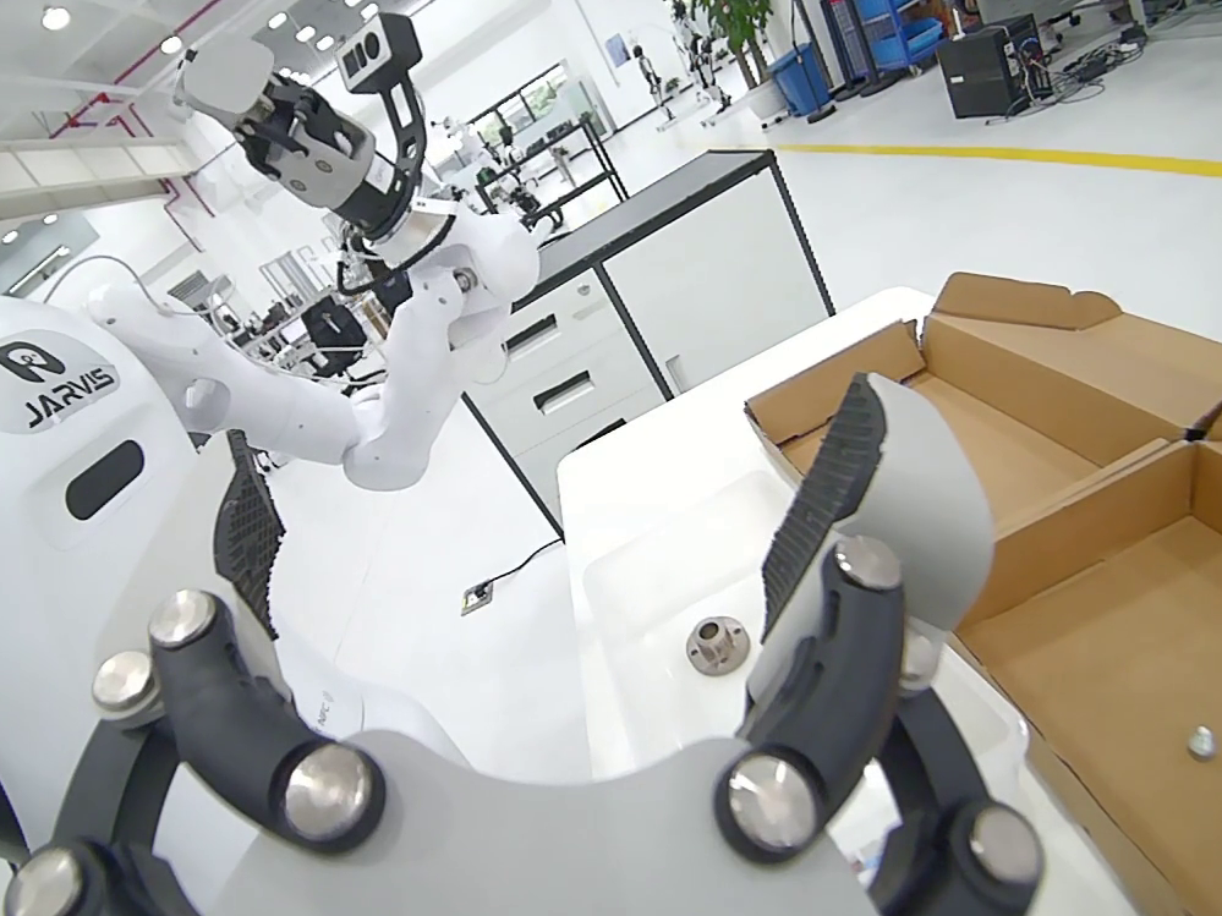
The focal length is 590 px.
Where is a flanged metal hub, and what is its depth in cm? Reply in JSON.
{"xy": [716, 643], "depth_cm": 49.8}
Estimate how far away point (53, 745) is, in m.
0.297
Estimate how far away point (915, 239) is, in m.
2.438
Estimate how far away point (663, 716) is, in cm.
49.3
